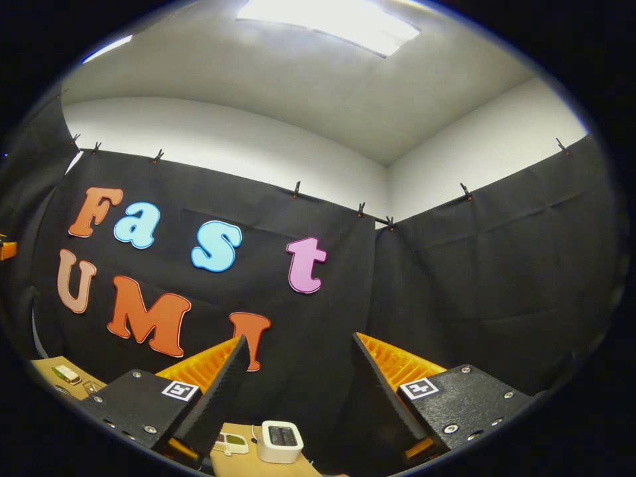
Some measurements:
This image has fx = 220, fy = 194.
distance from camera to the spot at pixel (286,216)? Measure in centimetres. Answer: 93.3 cm.
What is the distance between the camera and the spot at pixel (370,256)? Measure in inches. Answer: 39.7 in.
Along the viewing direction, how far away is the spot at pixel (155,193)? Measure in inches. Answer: 29.5 in.
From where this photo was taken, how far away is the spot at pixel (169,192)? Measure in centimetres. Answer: 78.0 cm.
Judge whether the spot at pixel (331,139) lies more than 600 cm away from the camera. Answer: No.
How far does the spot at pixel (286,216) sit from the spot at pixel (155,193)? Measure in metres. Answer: 0.657 m.
